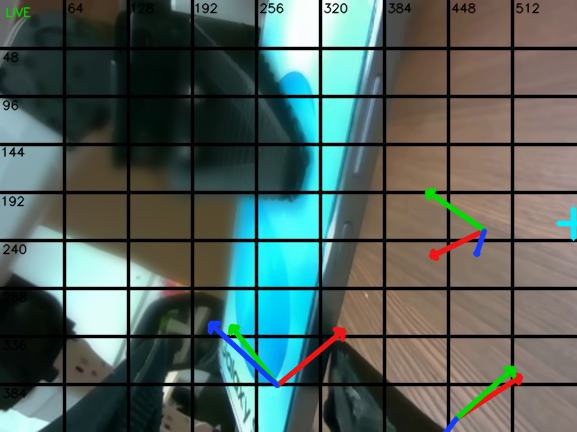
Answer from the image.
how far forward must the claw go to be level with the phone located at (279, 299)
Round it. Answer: About 1in
